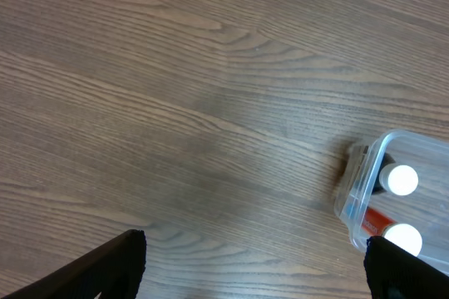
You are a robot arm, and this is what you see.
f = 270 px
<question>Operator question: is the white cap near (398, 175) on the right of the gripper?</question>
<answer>yes</answer>
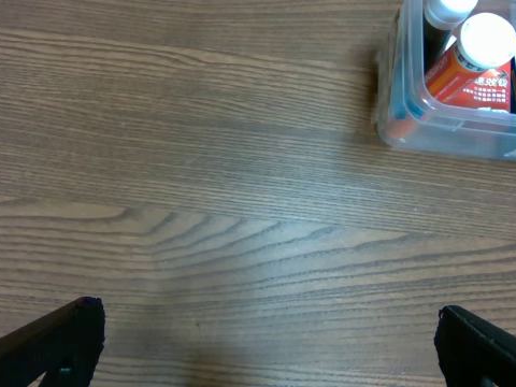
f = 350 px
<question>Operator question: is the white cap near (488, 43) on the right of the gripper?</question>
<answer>yes</answer>
